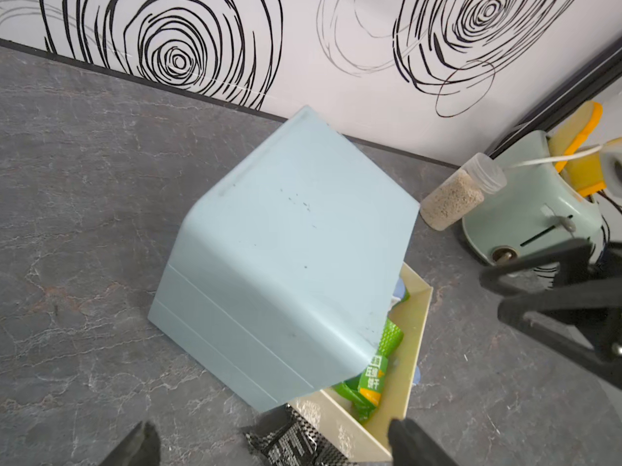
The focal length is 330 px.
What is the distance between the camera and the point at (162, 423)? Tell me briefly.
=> Somewhere near 252 millimetres.
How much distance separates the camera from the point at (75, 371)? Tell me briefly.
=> The point at (75, 371) sits about 238 millimetres away.
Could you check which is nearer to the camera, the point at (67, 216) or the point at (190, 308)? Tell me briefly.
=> The point at (190, 308) sits closer.
